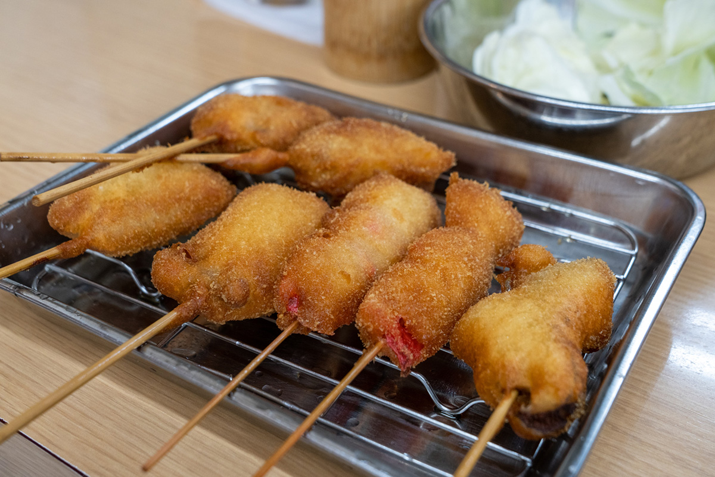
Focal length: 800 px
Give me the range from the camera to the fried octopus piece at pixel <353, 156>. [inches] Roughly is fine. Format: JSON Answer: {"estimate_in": 11}
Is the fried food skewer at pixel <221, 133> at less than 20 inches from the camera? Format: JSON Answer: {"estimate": true}
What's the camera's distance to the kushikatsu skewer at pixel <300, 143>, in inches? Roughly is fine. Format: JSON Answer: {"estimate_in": 11}
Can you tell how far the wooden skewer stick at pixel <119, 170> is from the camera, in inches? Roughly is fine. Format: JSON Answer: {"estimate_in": 9}
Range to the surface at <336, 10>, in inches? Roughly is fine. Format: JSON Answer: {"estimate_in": 14}
